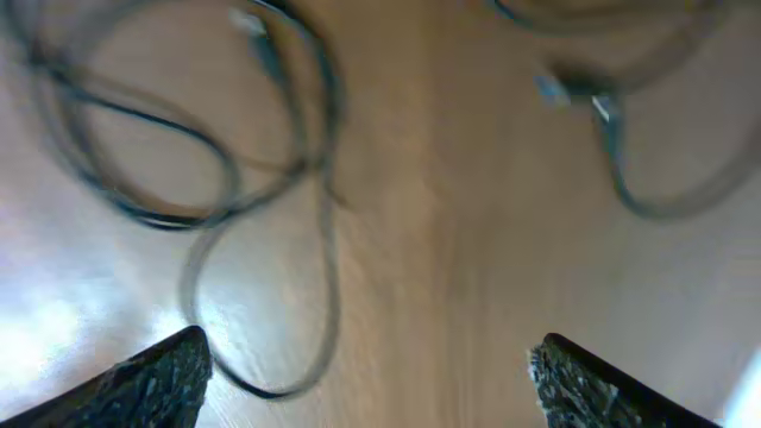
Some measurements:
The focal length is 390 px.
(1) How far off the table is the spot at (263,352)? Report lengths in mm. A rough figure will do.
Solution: 0
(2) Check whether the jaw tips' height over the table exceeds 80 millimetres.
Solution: yes
